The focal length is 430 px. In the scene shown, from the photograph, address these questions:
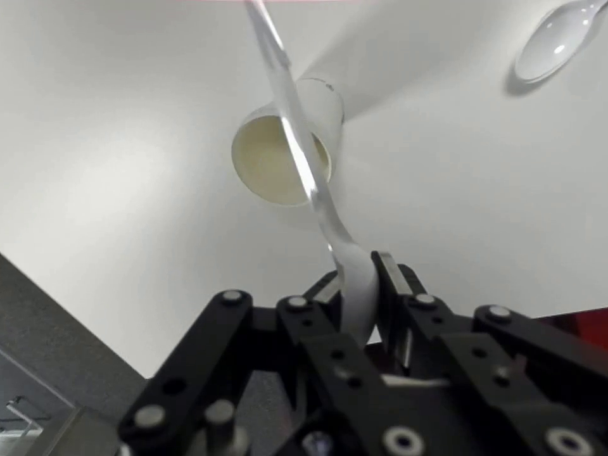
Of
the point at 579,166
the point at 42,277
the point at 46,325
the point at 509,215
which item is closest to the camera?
the point at 579,166

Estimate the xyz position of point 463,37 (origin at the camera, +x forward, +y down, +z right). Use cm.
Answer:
(32.5, -14.0, 11.7)

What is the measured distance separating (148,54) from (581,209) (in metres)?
0.413

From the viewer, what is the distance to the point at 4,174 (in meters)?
0.569

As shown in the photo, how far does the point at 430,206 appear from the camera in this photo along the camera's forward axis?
42.3cm

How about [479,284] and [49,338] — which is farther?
[49,338]

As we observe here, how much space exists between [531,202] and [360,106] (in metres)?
0.173

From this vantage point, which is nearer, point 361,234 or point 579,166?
point 579,166

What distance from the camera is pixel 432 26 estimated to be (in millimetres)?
326

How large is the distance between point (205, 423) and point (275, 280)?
0.468 meters

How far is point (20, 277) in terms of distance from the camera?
229.9cm

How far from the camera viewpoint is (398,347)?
0.136 metres

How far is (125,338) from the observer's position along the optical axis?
30.36 inches

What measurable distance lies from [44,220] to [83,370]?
2.682 metres

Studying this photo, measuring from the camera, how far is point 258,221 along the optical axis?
49.8cm

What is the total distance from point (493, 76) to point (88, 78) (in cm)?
37.9

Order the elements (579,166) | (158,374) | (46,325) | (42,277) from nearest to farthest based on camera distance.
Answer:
1. (158,374)
2. (579,166)
3. (42,277)
4. (46,325)

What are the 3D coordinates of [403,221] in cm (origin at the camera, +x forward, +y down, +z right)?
(44.3, -0.7, 9.9)

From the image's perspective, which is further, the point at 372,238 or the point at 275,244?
the point at 275,244

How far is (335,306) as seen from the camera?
14.1cm

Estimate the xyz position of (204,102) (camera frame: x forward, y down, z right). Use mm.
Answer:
(418, -122, -98)

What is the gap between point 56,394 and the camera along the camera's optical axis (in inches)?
128.84

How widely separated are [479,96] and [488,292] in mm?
220
